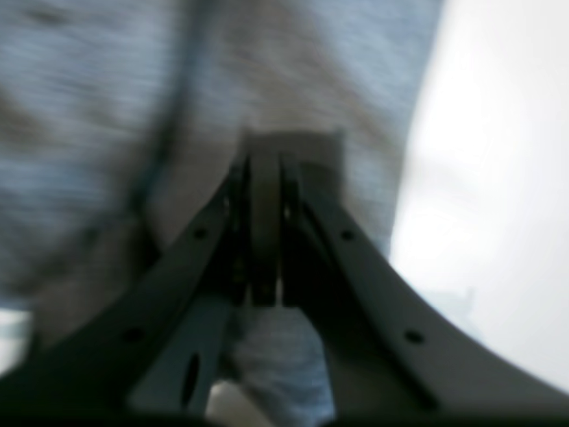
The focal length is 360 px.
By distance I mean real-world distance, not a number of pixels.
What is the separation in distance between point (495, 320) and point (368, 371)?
135 mm

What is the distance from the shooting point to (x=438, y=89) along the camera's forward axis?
13.8cm

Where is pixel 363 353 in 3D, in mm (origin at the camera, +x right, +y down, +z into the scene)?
(14, 25, 66)

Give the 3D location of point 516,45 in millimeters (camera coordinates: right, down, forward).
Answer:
(87, -63, 135)

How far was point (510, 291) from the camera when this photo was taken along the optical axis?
164mm

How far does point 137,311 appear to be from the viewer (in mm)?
62

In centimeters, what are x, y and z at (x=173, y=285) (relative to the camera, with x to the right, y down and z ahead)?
(-2.2, 1.4, 6.9)

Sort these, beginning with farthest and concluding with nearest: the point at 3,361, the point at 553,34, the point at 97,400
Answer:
the point at 3,361 → the point at 553,34 → the point at 97,400

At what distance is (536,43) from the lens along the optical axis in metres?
0.14

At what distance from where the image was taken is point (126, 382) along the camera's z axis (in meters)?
0.05

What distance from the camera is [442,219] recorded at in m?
0.16

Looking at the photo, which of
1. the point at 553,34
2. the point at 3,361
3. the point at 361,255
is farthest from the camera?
the point at 3,361

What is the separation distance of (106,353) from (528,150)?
0.16m

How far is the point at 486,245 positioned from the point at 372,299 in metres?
0.12

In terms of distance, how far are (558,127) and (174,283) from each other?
0.15 metres

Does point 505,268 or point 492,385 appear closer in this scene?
point 492,385

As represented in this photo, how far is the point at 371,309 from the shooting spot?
6.3cm

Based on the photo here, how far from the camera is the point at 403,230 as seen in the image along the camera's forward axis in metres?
0.16

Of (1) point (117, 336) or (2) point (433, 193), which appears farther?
(2) point (433, 193)

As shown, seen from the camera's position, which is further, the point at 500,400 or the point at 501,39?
the point at 501,39

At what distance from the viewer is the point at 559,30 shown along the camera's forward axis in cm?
13.3

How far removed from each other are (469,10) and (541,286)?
120 mm

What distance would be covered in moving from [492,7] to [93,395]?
0.17 metres
